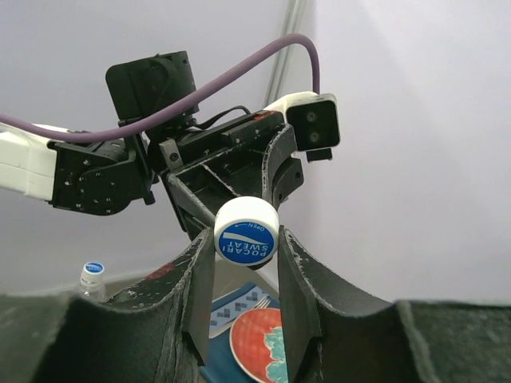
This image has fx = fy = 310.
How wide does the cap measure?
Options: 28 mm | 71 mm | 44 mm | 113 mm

28 mm

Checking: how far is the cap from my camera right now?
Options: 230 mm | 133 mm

133 mm

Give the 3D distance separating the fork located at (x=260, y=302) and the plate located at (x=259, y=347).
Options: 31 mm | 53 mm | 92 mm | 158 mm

158 mm

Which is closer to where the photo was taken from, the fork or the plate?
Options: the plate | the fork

the plate

